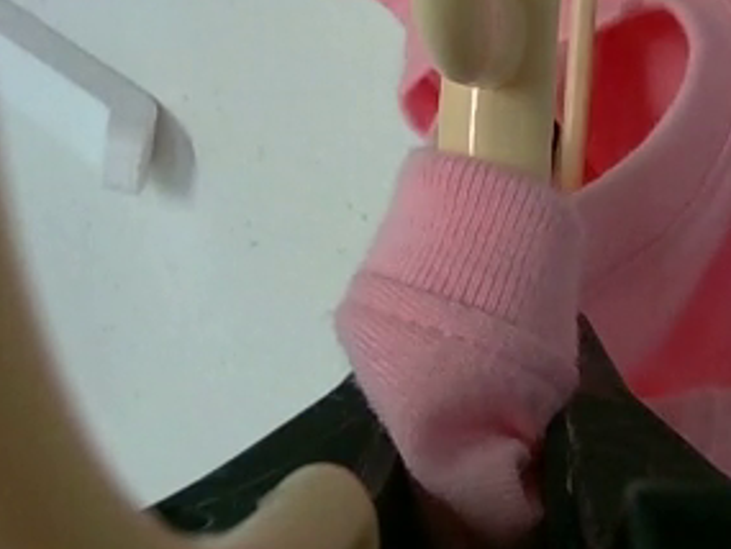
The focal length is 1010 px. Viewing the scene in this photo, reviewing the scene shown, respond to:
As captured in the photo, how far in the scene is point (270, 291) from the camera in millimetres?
391

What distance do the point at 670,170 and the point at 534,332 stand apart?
0.350 ft

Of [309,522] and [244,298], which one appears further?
[244,298]

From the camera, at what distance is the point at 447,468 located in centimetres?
9.1

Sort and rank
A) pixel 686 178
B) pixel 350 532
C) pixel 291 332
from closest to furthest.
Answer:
pixel 350 532
pixel 686 178
pixel 291 332

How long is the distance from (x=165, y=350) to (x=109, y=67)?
120mm

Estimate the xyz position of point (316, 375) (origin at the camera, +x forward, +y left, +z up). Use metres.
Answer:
(0.390, 0.017, -0.038)

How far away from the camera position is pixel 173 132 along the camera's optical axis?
397 mm

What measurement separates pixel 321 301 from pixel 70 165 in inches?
5.57

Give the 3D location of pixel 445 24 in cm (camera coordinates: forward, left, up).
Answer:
(9.4, -0.8, 2.4)

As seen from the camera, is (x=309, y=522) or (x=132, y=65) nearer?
(x=309, y=522)

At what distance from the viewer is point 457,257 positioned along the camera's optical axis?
3.69 inches

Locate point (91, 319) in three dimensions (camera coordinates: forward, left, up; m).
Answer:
(0.475, 0.121, -0.019)

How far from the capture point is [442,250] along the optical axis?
9.4cm

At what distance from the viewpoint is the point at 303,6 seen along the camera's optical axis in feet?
1.097

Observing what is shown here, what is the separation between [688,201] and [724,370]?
50 mm

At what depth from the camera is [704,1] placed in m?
0.212

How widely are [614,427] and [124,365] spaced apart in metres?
0.396

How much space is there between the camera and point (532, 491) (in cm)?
9.1

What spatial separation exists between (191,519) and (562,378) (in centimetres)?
3.8

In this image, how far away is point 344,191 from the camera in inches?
13.76

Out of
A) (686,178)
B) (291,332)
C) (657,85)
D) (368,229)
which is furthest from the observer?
(291,332)
